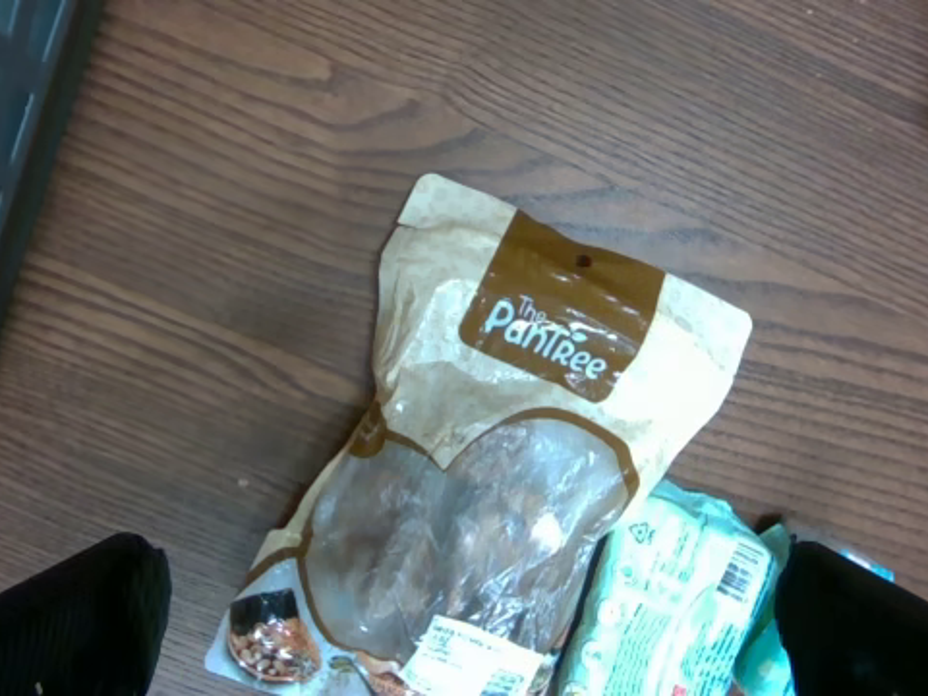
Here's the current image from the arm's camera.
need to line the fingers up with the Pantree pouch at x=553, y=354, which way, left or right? right
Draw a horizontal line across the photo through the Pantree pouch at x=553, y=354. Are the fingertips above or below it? below
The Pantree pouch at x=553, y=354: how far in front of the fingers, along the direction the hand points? 15.4 cm
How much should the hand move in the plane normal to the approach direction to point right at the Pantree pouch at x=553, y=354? 3.6 cm right; 4.0 cm down
